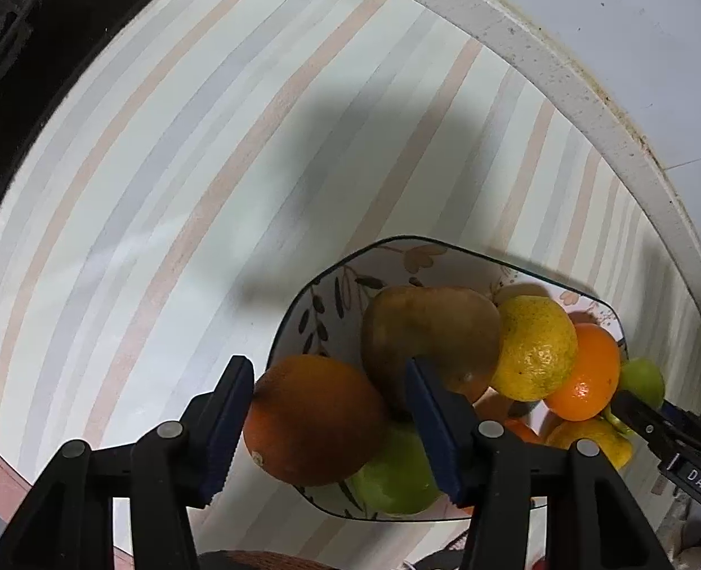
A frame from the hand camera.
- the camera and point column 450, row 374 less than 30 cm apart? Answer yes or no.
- yes
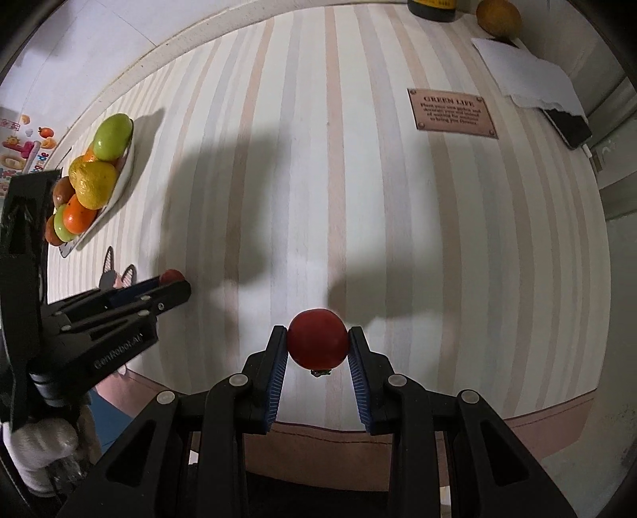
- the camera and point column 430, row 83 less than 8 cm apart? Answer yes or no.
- no
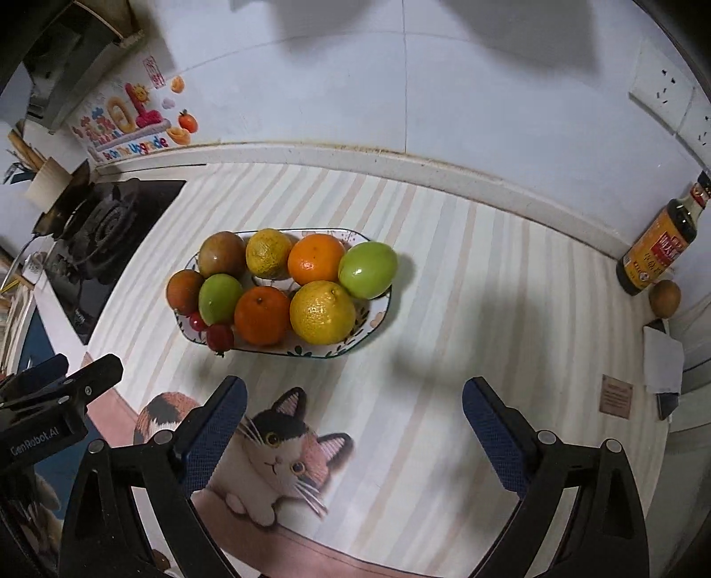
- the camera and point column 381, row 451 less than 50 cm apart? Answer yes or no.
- yes
